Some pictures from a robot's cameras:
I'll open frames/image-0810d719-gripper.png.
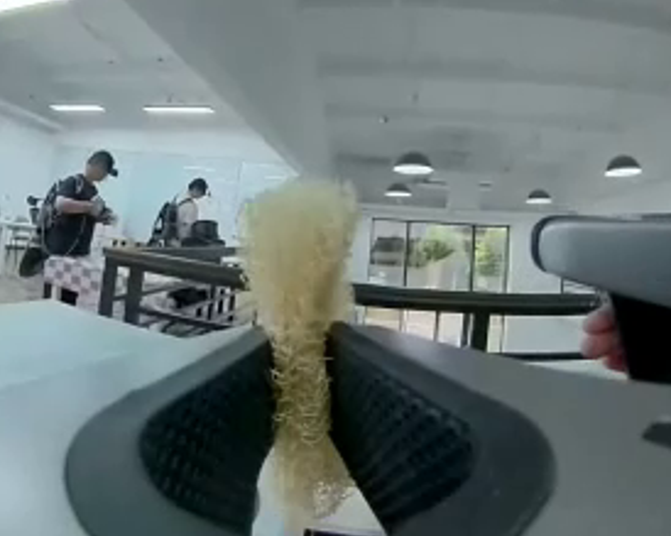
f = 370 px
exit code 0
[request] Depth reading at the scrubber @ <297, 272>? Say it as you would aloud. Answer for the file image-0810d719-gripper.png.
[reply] Eleven centimetres
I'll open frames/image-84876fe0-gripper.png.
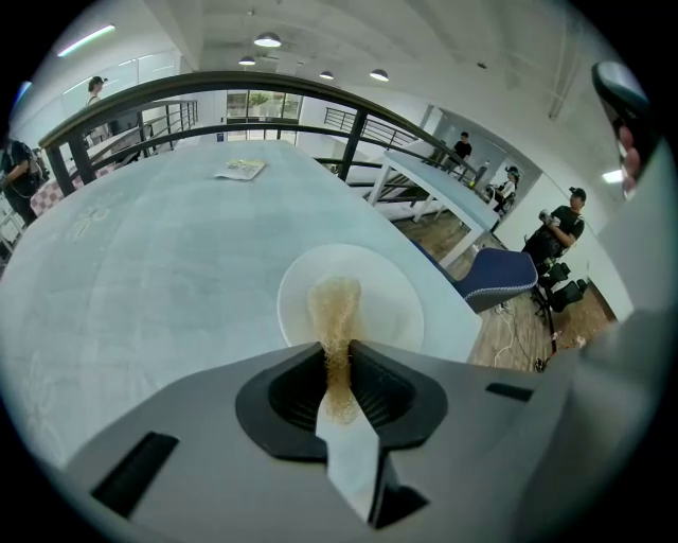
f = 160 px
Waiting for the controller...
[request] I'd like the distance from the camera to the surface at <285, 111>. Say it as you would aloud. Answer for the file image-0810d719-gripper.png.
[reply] Three hundred forty-one centimetres
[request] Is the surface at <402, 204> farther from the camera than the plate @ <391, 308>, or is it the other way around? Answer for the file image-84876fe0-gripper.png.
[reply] The surface at <402, 204>
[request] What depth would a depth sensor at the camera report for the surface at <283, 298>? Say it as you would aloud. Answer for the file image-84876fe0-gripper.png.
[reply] Thirteen centimetres
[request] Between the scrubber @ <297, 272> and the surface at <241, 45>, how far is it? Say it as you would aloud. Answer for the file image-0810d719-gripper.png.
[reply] Two hundred sixty-two centimetres
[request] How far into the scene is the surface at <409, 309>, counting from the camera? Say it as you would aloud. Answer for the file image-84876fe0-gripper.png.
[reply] Sixteen centimetres
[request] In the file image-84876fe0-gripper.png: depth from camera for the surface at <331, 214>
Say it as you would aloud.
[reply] Twenty-five centimetres
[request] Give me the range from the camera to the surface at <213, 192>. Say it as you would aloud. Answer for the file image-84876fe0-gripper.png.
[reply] Twenty-one centimetres
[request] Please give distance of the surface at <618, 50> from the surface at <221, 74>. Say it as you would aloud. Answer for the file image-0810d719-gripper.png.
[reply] Four hundred forty-four centimetres
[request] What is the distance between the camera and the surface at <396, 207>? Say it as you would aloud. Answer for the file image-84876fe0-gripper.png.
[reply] One hundred eighty centimetres
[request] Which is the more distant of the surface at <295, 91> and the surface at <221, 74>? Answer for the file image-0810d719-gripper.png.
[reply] The surface at <295, 91>
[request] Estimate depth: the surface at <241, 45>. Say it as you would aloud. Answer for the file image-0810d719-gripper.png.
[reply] Two hundred fifteen centimetres
